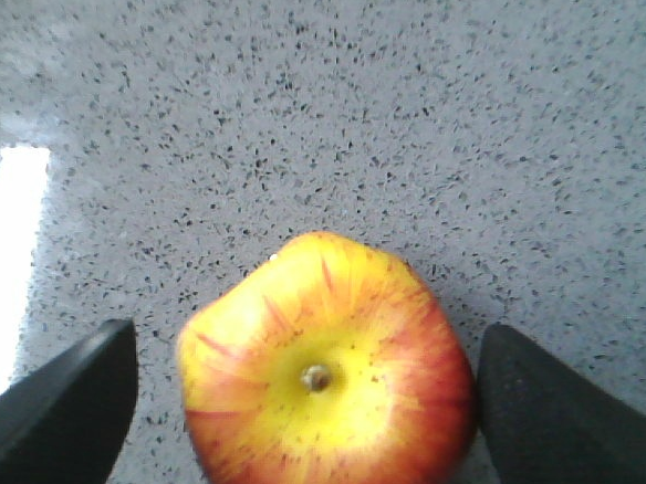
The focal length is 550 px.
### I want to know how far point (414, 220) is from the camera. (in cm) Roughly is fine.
18 cm

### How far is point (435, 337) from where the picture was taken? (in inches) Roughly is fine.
4 in

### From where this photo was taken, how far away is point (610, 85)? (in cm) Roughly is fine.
20 cm

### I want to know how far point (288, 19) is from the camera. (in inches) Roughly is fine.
8 in

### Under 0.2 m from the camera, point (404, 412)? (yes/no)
yes

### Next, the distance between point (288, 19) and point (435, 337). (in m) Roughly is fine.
0.14 m

